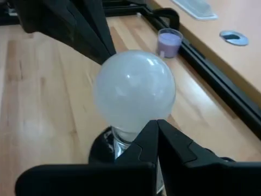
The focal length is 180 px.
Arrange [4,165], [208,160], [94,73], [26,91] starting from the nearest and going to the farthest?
[208,160] → [4,165] → [26,91] → [94,73]

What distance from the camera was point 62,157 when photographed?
0.220 m

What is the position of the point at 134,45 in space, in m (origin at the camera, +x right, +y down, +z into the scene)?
(0.010, -0.119, 0.402)

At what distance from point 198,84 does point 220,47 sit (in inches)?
5.56

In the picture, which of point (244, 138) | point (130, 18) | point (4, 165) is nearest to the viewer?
point (4, 165)

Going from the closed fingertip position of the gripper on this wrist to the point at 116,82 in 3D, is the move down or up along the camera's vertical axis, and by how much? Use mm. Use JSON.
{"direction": "up", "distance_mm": 29}

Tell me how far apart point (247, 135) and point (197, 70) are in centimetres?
15.0

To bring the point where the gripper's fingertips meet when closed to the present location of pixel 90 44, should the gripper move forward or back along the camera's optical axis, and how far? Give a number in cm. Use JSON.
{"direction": "forward", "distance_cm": 3.1}

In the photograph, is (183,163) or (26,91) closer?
(183,163)

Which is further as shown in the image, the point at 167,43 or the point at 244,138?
the point at 167,43

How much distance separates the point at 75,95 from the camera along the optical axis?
0.290 metres

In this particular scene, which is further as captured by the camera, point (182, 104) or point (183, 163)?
point (182, 104)

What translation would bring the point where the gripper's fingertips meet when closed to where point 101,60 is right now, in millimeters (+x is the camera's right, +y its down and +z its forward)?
(-43, -49, 39)

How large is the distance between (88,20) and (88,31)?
0.011 metres

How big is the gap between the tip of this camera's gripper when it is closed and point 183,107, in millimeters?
185

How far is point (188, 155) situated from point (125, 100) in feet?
0.197

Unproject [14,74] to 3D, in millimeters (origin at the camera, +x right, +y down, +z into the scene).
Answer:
(-197, -40, 319)

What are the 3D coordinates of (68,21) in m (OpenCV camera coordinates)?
(-0.045, -0.056, 0.133)

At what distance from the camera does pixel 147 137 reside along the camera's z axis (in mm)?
79

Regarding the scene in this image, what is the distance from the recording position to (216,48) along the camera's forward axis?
15.27 inches

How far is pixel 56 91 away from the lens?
0.295 meters

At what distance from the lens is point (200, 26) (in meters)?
0.457

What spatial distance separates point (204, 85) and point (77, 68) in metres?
0.236

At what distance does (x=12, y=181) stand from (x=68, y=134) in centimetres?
7.4

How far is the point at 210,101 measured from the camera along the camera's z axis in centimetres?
29.1

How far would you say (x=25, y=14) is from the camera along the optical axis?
146mm

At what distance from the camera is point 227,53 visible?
1.243 ft
